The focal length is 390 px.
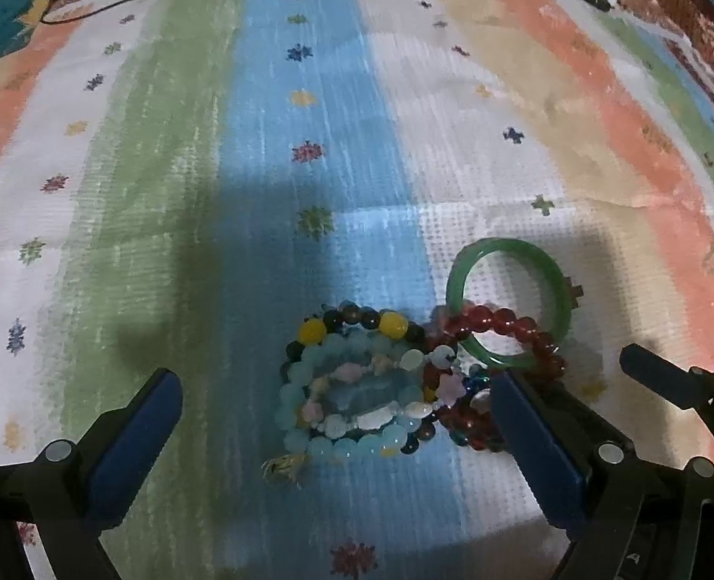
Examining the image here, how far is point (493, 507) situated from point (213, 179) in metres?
0.240

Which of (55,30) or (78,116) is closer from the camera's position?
(78,116)

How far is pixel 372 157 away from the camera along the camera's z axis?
22.9 cm

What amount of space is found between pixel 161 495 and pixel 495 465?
0.160 m

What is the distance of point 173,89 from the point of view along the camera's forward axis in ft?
0.804

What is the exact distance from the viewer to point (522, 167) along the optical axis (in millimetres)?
233

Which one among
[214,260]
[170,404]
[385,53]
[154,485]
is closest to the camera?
[170,404]

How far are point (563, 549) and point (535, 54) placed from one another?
1.346 ft

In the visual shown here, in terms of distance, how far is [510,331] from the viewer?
7.52 inches

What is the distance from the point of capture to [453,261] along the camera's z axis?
20.4 centimetres

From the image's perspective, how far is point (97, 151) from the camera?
0.218 meters

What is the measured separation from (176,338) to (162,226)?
70 millimetres

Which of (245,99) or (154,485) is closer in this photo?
(154,485)

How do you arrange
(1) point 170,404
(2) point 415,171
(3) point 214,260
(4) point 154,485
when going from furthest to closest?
(2) point 415,171 → (3) point 214,260 → (4) point 154,485 → (1) point 170,404

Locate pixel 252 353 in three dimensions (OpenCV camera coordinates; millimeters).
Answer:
(-50, 31, 180)

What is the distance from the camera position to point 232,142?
8.98 inches

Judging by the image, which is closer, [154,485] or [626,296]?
[154,485]

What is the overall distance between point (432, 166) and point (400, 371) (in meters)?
0.128

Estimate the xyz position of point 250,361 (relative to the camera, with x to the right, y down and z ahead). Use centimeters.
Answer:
(-5.1, 3.5, 17.8)

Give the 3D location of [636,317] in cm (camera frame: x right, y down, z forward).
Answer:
(18.0, 2.1, 19.9)

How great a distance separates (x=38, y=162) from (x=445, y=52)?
0.353 metres

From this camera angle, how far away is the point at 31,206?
0.636 feet

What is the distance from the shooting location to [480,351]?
7.35 inches
